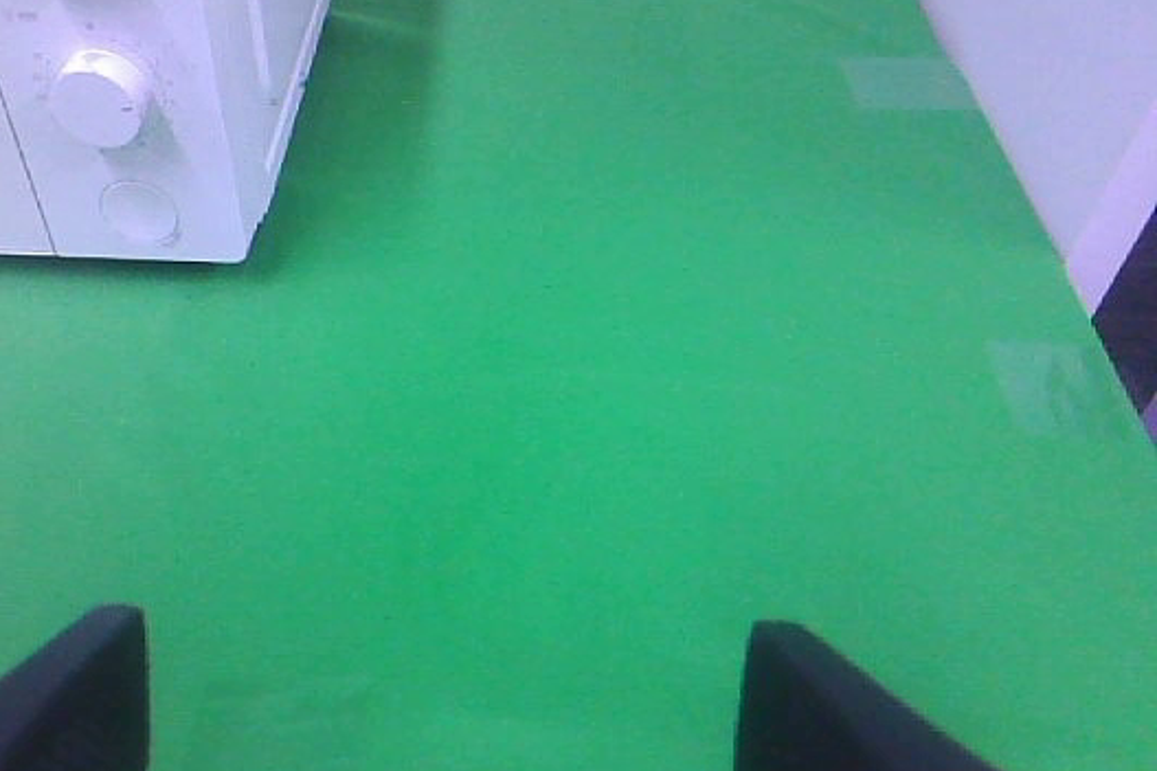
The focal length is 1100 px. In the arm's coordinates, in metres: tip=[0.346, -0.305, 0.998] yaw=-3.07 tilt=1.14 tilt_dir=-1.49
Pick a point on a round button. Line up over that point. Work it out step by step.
Round button: at (99, 97)
Where the gripper would land: below the picture
Gap right in the picture ≈ -0.136 m
Gap up in the picture ≈ 0.335 m
Picture right, in the arm's axes = (cos(yaw), sin(yaw)) = (cos(-3.07), sin(-3.07)) = (-0.997, -0.072)
Picture up, in the arm's axes = (-sin(yaw), cos(yaw)) = (0.072, -0.997)
Move = gap right × picture right + gap up × picture up = -0.136 × (-0.997, -0.072) + 0.335 × (0.072, -0.997) = (0.160, -0.324) m
Target = tip + move = (0.346, -0.305) + (0.160, -0.324) = (0.506, -0.629) m
Distance to move = √(0.160² + (-0.324)²) = 0.361 m
Lined up before the move (within 0.02 m)? 0.361 ≥ 0.02, so no
